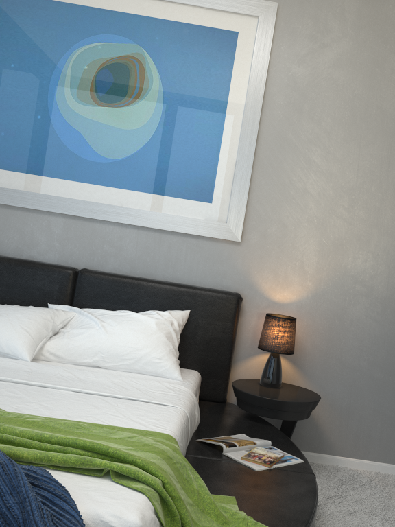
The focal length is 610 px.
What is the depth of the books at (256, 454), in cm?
270.9
